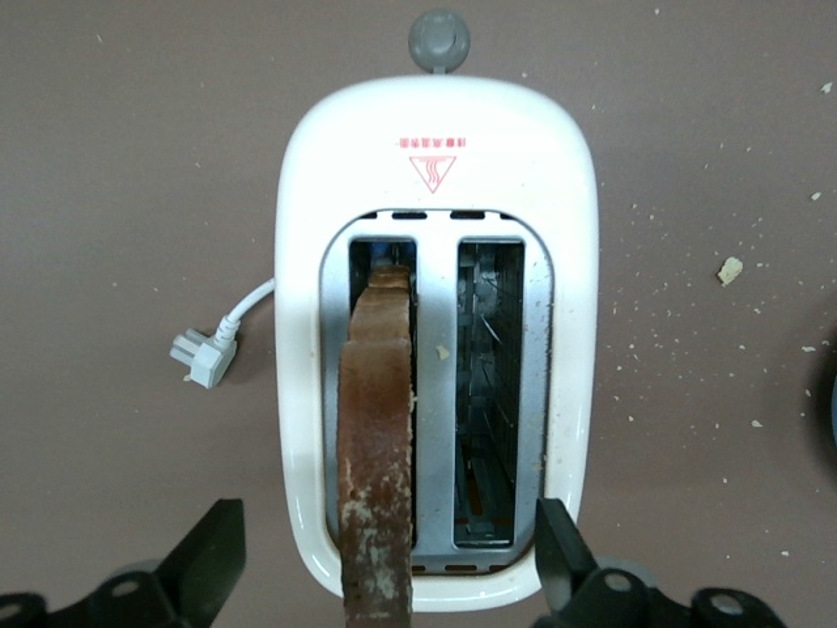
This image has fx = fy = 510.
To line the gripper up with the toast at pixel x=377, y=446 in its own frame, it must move 3.3cm up.
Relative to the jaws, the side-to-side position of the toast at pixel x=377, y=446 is 0.1cm left.
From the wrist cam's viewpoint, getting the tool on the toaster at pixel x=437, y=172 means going up.
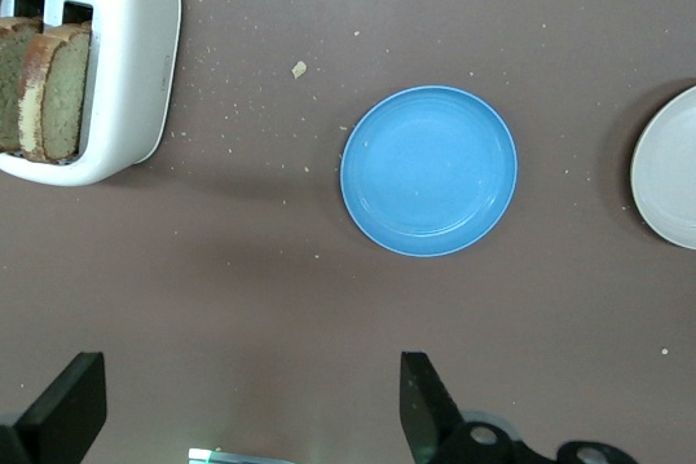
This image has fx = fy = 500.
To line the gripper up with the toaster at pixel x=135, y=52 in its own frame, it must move 14.4cm up.
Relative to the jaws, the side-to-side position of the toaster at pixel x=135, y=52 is 12.3cm left.
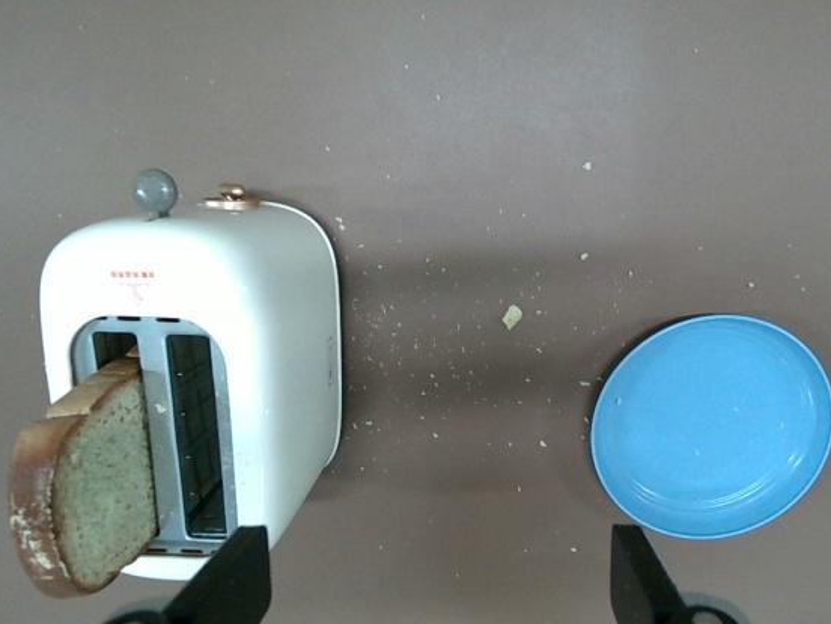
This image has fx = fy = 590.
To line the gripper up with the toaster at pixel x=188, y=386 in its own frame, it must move 0.4cm up.
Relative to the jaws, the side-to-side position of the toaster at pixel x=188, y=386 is 16.5cm left.
